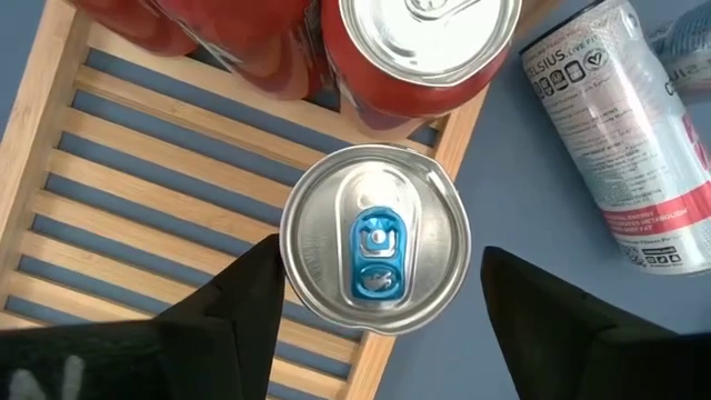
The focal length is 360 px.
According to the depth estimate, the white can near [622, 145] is 0.189 meters from the camera.
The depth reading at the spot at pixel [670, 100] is 0.183 meters.
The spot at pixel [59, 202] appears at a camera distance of 0.222 meters.
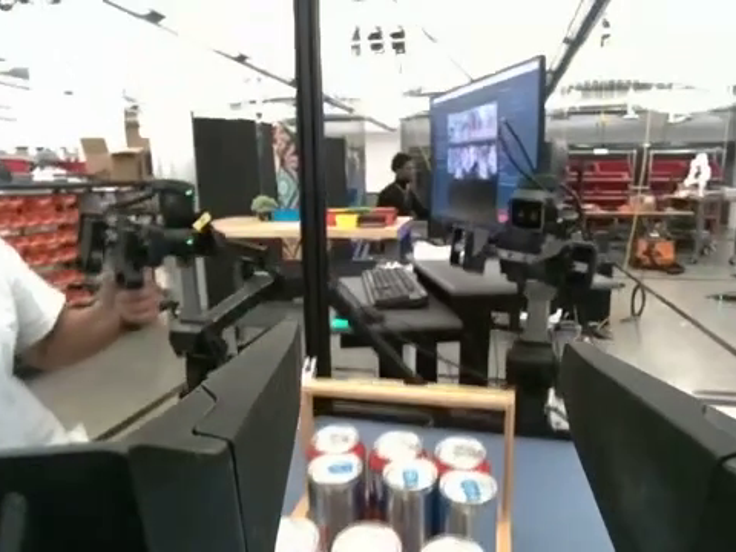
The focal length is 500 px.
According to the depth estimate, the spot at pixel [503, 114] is 1.557 meters from the camera.
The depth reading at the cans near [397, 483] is 0.458 meters.
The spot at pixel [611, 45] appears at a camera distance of 5.073 meters.
